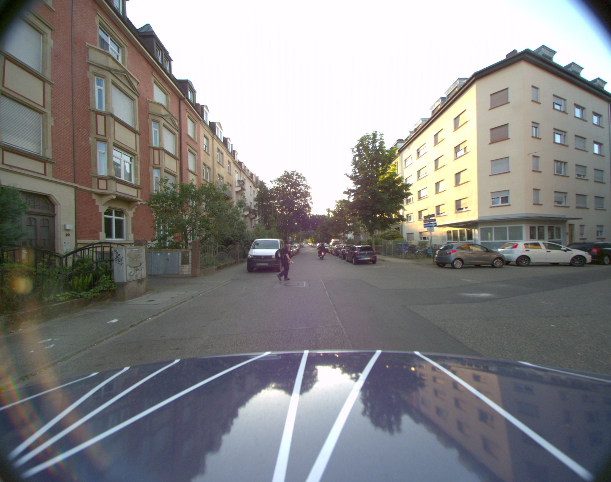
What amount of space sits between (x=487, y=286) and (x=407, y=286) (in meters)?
2.73

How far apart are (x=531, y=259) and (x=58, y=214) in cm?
2466

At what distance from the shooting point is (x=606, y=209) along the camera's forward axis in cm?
2246

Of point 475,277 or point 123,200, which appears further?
point 123,200

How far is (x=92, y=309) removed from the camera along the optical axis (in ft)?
17.4

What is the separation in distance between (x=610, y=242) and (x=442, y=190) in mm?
17683

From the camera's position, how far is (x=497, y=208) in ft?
60.6

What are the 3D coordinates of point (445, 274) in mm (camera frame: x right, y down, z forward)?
(7075, 1577, 10965)

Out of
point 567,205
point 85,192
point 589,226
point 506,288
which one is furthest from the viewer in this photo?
point 589,226

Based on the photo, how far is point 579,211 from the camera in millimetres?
20387

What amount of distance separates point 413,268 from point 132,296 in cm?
1436

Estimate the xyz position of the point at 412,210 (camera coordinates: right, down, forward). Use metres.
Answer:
(15.46, -4.79, 31.28)

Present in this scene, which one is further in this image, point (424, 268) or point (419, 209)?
point (419, 209)

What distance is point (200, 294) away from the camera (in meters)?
7.42

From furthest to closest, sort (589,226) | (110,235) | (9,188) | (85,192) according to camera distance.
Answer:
1. (589,226)
2. (110,235)
3. (85,192)
4. (9,188)

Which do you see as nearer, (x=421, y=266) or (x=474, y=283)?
(x=474, y=283)

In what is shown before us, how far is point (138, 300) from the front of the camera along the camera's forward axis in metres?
6.35

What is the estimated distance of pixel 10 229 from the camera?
3.88 meters

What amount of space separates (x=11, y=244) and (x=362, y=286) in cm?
864

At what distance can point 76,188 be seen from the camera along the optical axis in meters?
10.5

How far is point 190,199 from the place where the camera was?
12107 millimetres

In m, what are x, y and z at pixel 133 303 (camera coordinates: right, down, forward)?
(-4.97, 1.71, 6.15)

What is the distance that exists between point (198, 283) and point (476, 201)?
23.4 m
